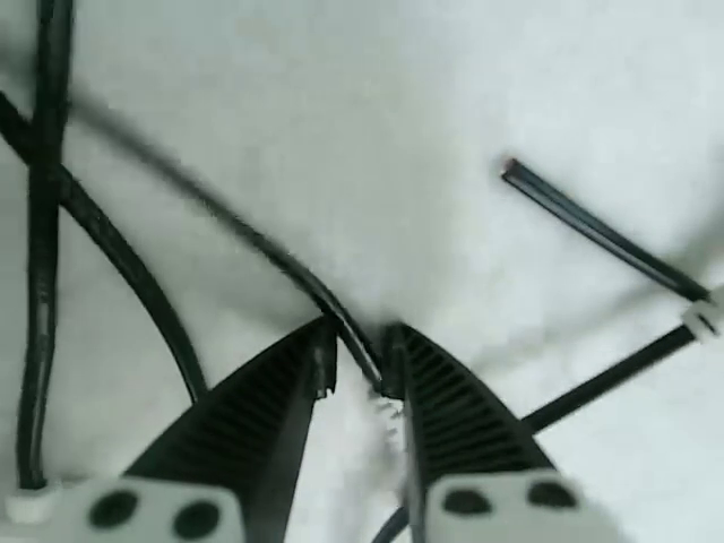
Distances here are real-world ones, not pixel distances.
Measure how far the point at column 603, row 406 and the point at column 377, row 231 are from each other. Don't use digits.
eight centimetres
The point at column 603, row 406 closer than 30 centimetres to the lens? Return a boolean.
true
Estimate depth: the point at column 575, row 404. Don't use digits.
thirteen centimetres
I'd like the distance from the camera to the point at column 377, row 231. Don't use digits.
twelve centimetres
